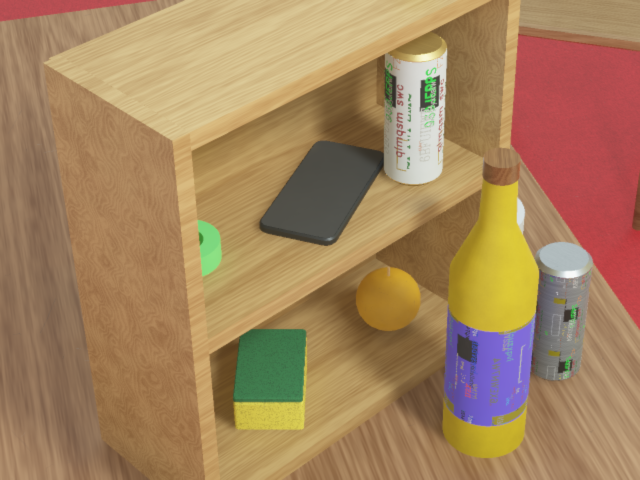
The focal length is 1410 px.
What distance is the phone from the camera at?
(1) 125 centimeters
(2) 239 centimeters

1

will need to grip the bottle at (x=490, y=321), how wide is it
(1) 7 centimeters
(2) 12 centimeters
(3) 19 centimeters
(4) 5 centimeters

1

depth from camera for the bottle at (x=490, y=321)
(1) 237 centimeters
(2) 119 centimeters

2

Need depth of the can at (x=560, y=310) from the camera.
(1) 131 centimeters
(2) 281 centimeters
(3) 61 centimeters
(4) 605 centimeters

1

